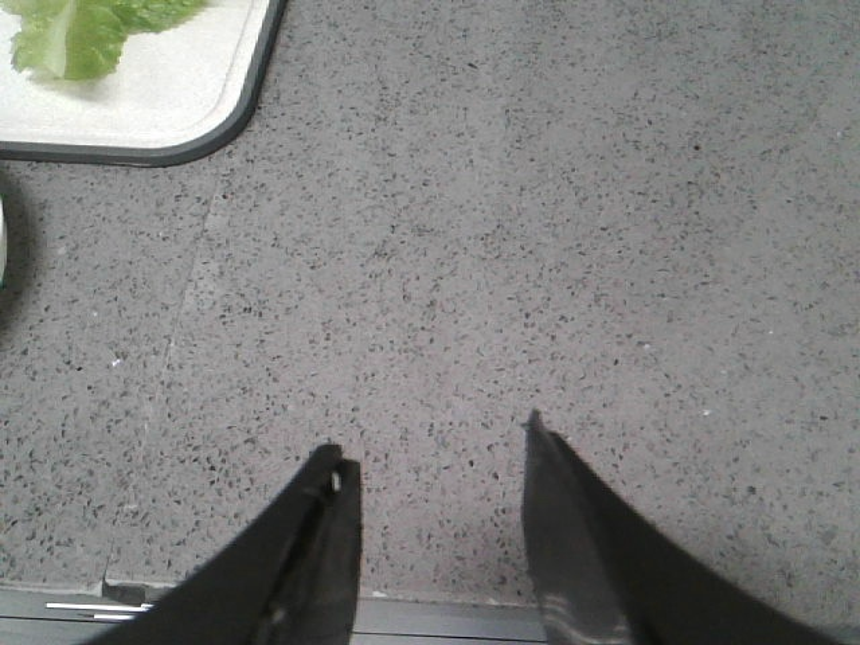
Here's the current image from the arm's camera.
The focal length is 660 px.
Before approaching the lettuce at 70,39, the arm must first move 18.6 centimeters left and 7.9 centimeters up.
The approach-axis offset between the TCP and the lettuce at 70,39 is 26.7 centimeters.
